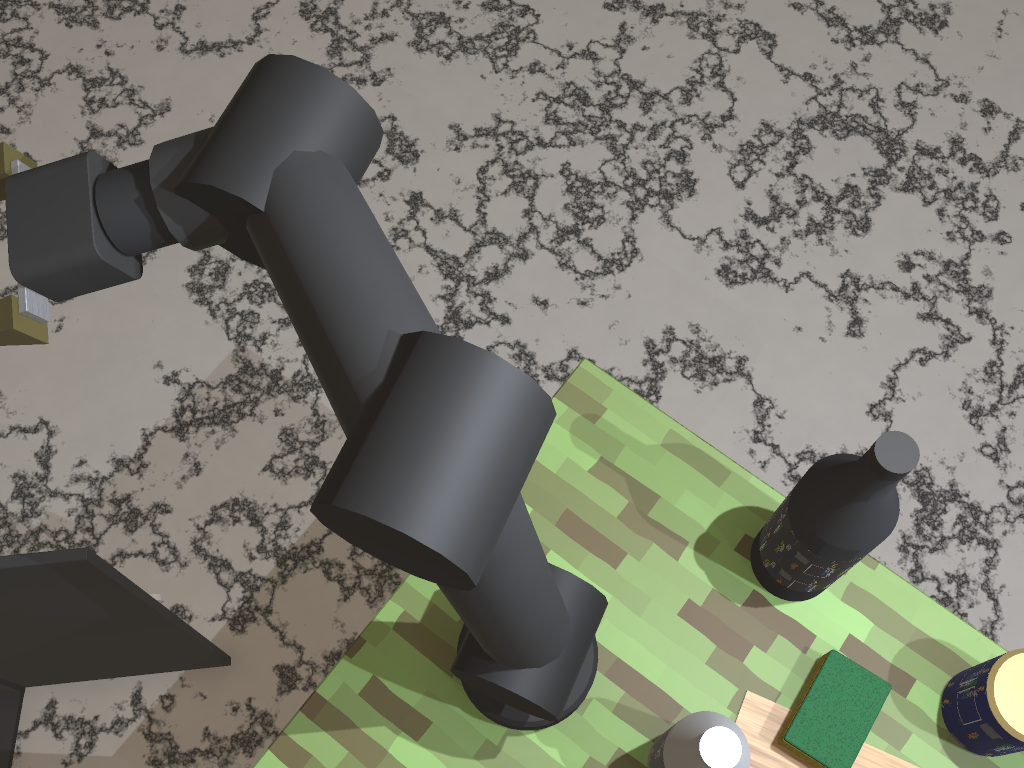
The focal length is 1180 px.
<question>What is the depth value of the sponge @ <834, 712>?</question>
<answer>That's 978 millimeters.</answer>
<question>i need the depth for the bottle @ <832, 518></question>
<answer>Depth: 861 millimeters.</answer>
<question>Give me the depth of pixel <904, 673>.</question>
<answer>I'd estimate 1024 millimeters.</answer>
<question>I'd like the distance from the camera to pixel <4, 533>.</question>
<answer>Looks like 2022 millimeters.</answer>
